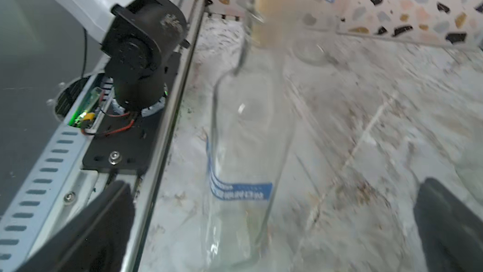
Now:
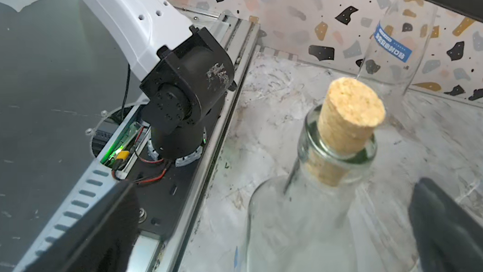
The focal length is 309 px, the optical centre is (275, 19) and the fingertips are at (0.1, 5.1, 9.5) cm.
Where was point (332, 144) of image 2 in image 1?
[265, 12]
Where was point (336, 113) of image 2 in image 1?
out of view
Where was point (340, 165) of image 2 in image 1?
[273, 24]
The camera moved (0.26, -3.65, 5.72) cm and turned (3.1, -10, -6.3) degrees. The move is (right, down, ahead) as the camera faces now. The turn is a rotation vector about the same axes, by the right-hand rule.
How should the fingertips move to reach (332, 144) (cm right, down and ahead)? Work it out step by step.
In image 1: (265, 12)
Lens distortion: small, but non-square pixels can throw off triangulation
Depth ~ 11.5 cm
Right of the camera ~ 2.1 cm
Down from the camera ~ 4.3 cm
From the fingertips = (right, down, depth) - fingertips = (2.1, 4.3, 11.5) - (0.1, 5.1, 9.5) = (2.0, -0.8, 2.0) cm
Between the fingers? no
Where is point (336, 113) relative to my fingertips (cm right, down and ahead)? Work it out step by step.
In image 1: out of view, so can't triangulate
Depth ~ 10.9 cm
Right of the camera ~ 2.2 cm
Down from the camera ~ 3.1 cm
From the fingertips = (right, down, depth) - fingertips = (2.2, 3.1, 10.9) - (0.1, 5.1, 9.5) = (2.1, -2.0, 1.4) cm
Between the fingers? no
